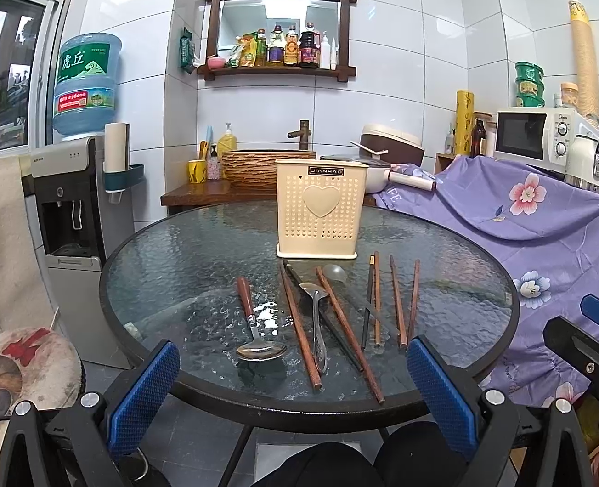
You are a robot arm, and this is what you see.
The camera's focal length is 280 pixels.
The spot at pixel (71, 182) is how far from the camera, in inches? Roughly 27.4 inches
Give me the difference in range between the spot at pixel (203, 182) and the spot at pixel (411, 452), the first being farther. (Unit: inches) Roughly 36.9 inches
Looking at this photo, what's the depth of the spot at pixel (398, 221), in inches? Roughly 28.5 inches
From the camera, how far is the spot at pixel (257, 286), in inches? Roughly 14.7 inches
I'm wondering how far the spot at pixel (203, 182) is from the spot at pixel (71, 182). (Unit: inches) Roughly 24.3 inches
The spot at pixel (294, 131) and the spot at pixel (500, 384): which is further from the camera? The spot at pixel (294, 131)
